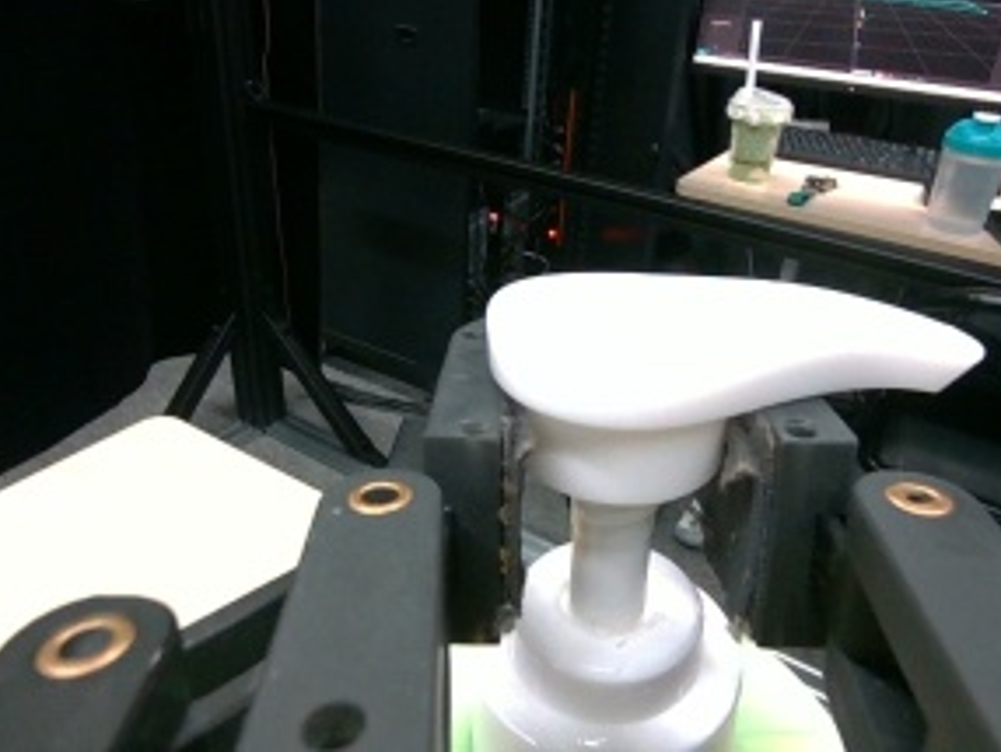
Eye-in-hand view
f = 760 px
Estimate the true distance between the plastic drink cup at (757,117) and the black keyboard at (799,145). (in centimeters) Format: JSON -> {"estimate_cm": 26.0}
